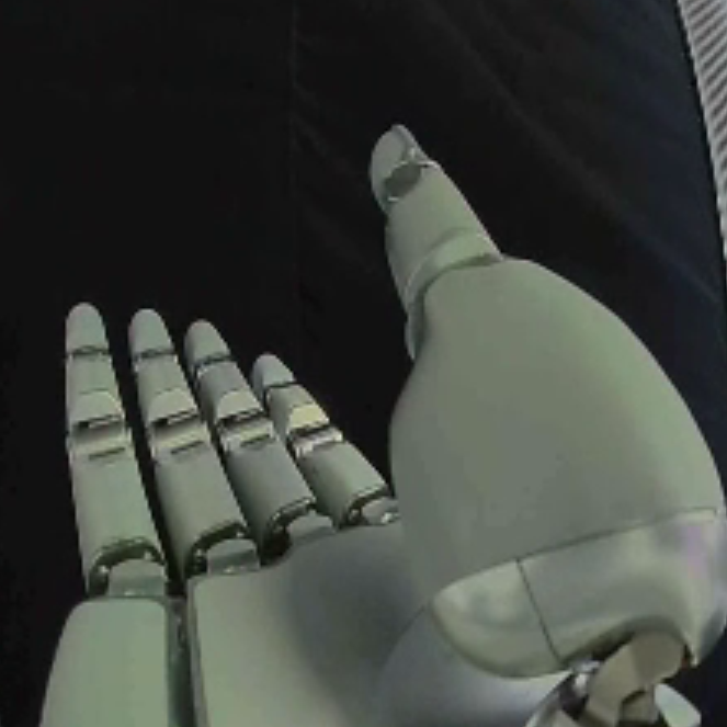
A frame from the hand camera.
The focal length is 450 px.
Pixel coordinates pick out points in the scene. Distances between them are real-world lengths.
how far is it the point at (725, 90) to the point at (518, 41) Answer: ~84.2 cm
Depth-wise, the point at (708, 1) or the point at (518, 41): which comes first? Answer: the point at (518, 41)
How much distance separates the camera from the point at (725, 90)? Answer: ~95.5 cm
From this vantage point, how far off is the point at (722, 57)? Answer: ~94.4 cm
Now find how far the point at (708, 1) is from the point at (722, 57). Answer: ~17.4 cm
